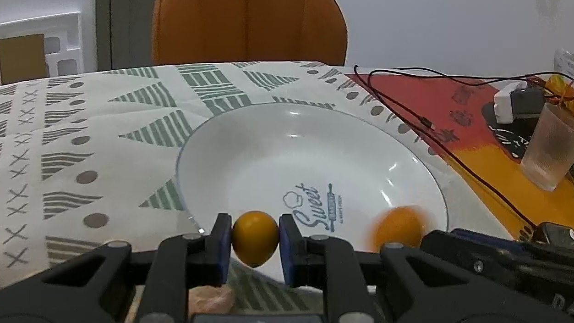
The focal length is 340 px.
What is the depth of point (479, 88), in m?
0.630
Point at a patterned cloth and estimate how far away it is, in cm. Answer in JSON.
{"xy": [20, 177], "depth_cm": 23.7}
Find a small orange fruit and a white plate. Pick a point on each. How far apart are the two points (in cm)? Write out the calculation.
Small orange fruit: at (254, 231), depth ≈ 12.8 cm
White plate: at (328, 167), depth ≈ 30.8 cm
Difference in the image plane ≈ 6.7 cm
Depth difference = 30.8 - 12.8 = 18.0 cm
Straight-line distance = √(difference in the image plane² + depth difference²) = √(6.7² + 18.0²) = 19.2 cm
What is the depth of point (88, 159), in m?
0.268
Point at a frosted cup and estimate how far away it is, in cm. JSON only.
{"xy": [544, 171], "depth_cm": 34.1}
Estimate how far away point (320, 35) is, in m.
0.780
